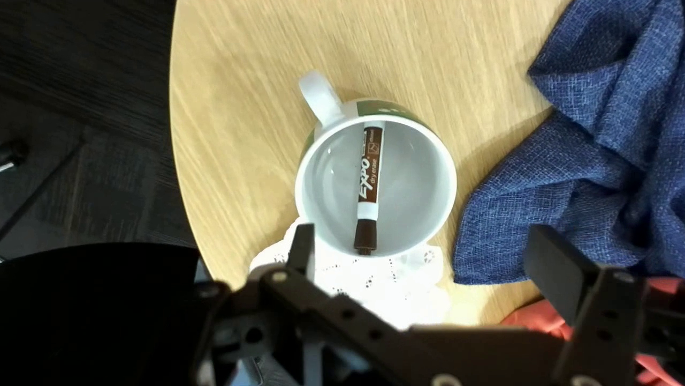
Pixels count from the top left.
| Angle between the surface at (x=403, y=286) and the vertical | 80° |
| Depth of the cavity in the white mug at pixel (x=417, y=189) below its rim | 7.8 centimetres |
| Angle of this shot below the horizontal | 64° |
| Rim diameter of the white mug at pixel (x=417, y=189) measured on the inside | 11.1 centimetres |
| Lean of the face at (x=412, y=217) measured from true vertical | 8° |
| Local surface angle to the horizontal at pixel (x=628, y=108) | 10° |
